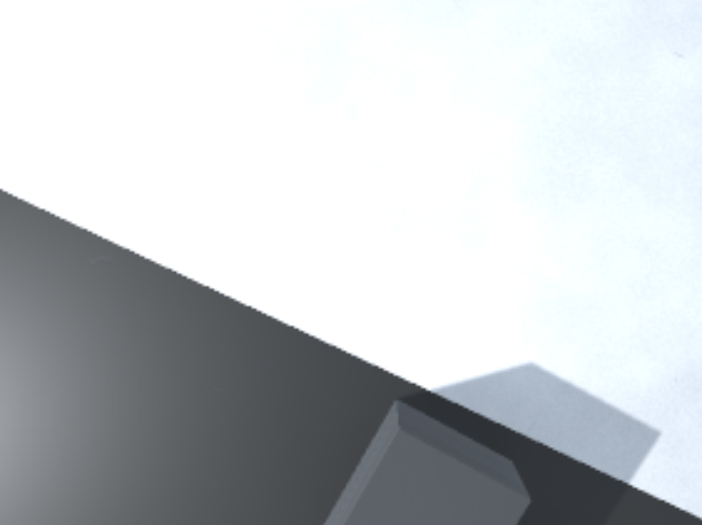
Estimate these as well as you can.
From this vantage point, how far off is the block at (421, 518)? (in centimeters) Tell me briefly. In this image, the depth of the block at (421, 518) is roughly 19.0 centimeters.
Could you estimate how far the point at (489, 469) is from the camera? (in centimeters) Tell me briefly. The point at (489, 469) appears at a camera distance of 19.6 centimeters.
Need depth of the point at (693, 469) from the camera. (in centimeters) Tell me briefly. From where the picture was taken, the point at (693, 469) is about 21.5 centimeters away.
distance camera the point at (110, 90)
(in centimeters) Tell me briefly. The z-distance from the camera to the point at (110, 90) is 21.0 centimeters.
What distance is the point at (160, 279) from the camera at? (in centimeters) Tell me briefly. Relative to the camera, the point at (160, 279) sits at a depth of 21.5 centimeters.
